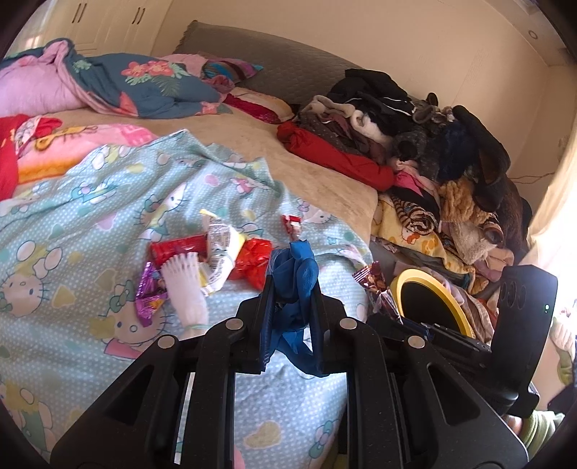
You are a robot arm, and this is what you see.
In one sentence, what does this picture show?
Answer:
A black gripper holds a crumpled blue item above a light blue cartoon-print blanket on a bed, with wrappers lying on the blanket and clothes piled behind.
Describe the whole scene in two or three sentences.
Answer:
A bed with a grey headboard is covered by a light blue cartoon-print blanket, with several red, purple and white wrappers scattered on it. A large heap of clothes is piled on the right, and more folded bedding lies at the upper left. In the foreground, a black gripper holds a crumpled blue item.
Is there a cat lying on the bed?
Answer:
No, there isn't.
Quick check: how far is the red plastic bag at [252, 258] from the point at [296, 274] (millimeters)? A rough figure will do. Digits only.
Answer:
176
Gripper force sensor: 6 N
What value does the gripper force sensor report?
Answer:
6 N
